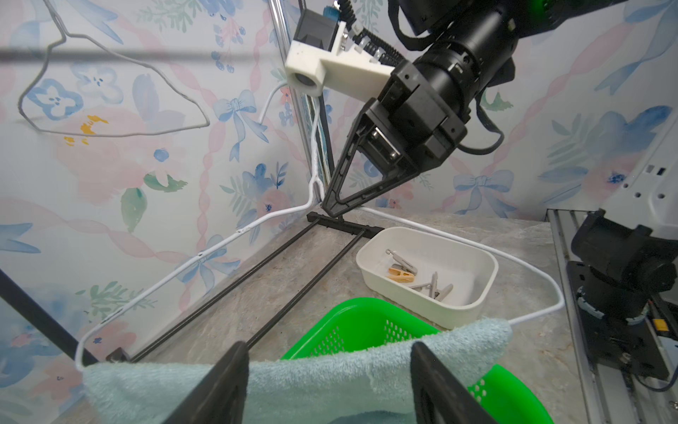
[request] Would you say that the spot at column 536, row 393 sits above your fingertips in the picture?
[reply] no
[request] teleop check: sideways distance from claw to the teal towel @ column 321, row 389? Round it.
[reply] 1 centimetre to the left
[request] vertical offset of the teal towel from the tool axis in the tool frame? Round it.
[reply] 10 centimetres down
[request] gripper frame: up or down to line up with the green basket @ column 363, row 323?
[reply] down
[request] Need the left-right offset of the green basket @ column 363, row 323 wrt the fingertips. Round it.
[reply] 4 centimetres to the right
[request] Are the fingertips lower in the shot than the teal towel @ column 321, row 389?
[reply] no
